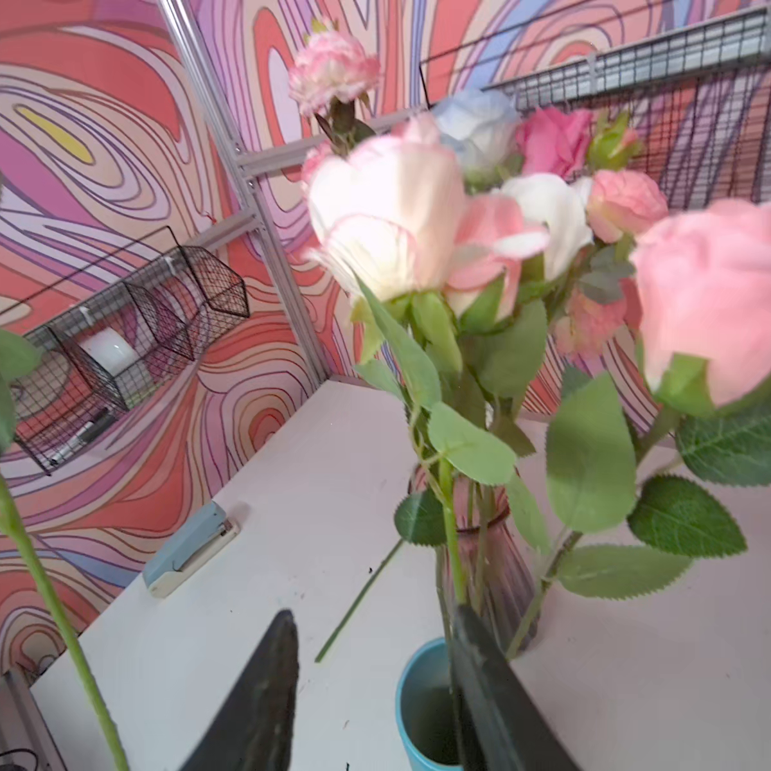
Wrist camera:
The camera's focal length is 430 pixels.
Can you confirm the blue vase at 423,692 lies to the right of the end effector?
yes

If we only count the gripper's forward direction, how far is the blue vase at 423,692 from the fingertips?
about 0.116 m

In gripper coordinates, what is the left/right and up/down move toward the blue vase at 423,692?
right by 0.035 m; down by 0.223 m

